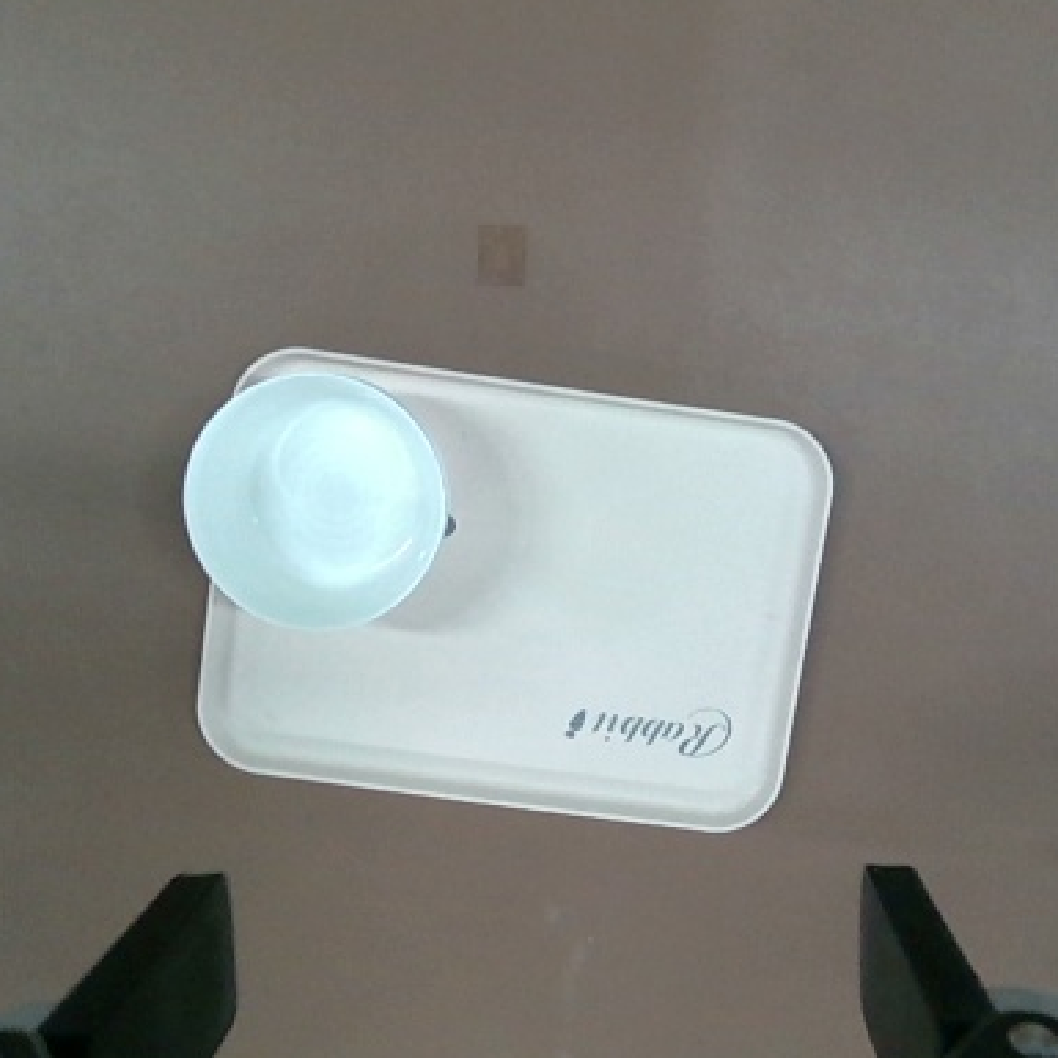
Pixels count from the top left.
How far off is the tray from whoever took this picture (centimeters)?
56.1
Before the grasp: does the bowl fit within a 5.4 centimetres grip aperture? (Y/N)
N
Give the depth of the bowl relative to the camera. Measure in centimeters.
52.7
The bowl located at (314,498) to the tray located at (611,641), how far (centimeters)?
16.8
